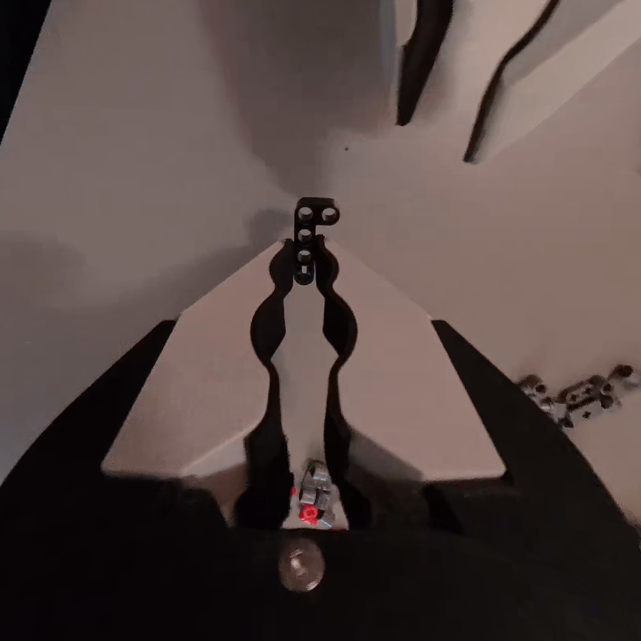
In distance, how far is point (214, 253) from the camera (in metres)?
0.171

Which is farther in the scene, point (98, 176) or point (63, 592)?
point (98, 176)

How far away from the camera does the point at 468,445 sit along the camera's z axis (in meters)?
0.071

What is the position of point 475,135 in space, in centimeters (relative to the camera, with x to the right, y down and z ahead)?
(3.7, -4.5, 9.5)

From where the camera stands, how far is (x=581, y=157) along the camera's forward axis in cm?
17.4

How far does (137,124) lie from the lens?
0.148 meters

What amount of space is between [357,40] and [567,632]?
17.1 cm

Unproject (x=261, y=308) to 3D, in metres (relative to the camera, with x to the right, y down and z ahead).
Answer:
(-0.014, -0.004, 0.097)

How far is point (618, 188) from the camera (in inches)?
7.14

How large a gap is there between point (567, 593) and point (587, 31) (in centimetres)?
8.6

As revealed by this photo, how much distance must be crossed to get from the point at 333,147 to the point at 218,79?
5.1 cm

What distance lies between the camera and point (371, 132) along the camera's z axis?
16.0cm

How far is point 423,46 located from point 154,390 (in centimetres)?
9.3

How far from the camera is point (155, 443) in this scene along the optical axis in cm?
6.9

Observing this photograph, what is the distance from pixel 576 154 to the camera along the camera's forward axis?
6.81 inches
